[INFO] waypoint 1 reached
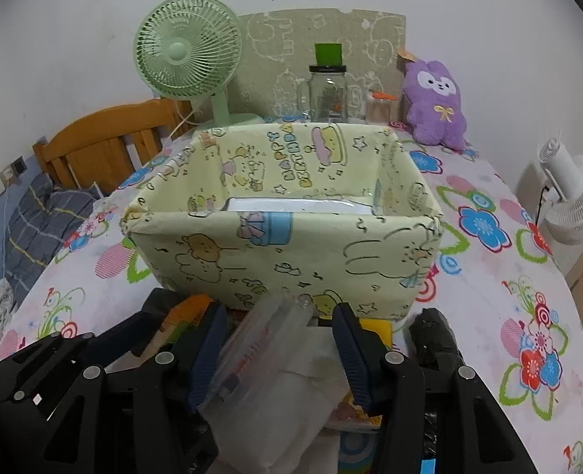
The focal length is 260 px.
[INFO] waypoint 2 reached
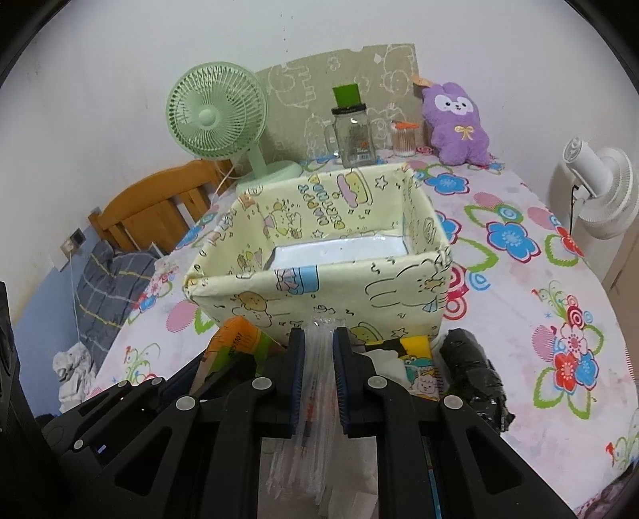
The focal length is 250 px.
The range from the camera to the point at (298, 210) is 0.281m.
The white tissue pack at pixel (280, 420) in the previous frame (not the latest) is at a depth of 0.087m.
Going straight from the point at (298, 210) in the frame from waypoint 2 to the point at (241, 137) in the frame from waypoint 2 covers 0.260m.
